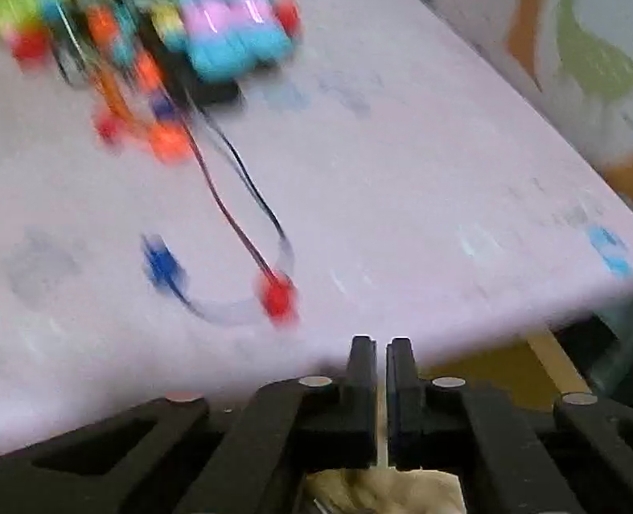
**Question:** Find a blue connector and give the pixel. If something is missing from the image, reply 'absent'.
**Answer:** x=160, y=267

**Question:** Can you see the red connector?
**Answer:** yes

